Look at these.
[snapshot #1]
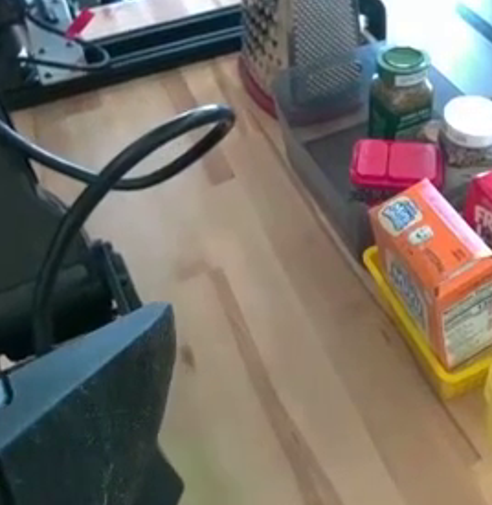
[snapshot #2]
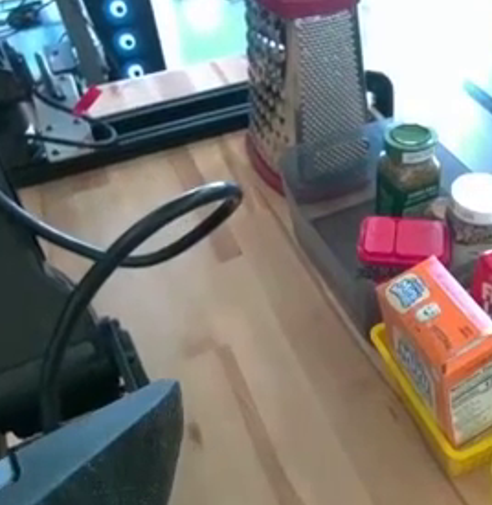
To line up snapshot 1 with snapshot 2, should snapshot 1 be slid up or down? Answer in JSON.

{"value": "down"}

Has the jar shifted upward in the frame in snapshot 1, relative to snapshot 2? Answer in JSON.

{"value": "yes"}

